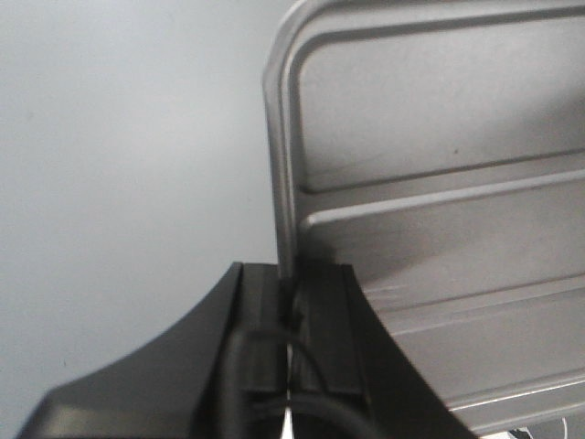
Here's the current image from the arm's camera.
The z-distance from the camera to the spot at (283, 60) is 10.4 cm.
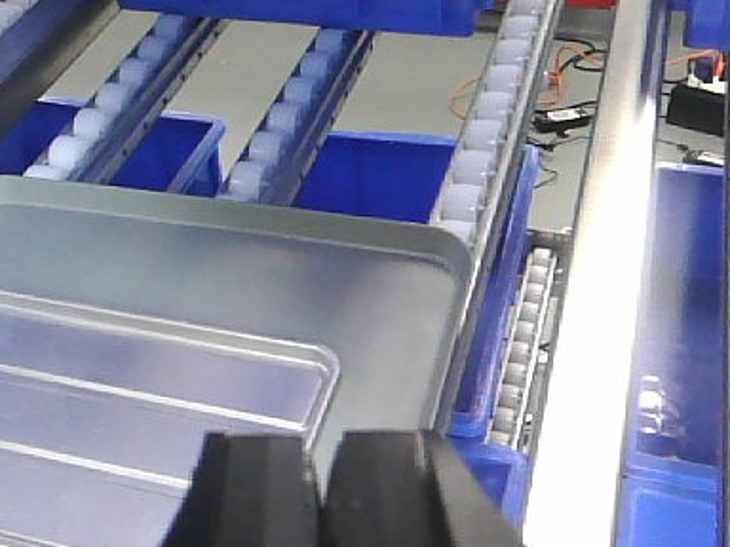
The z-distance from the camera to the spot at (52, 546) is 40.3 cm.
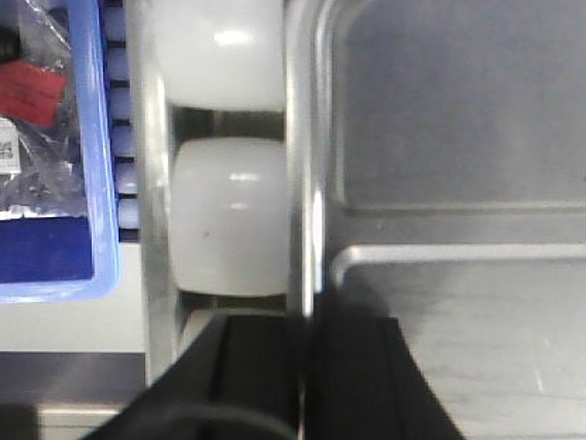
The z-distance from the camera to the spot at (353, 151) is 11.8 cm.
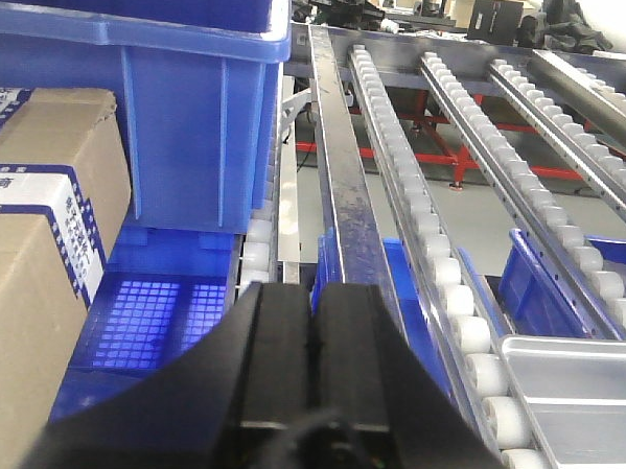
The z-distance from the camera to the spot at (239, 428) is 7.6 cm.
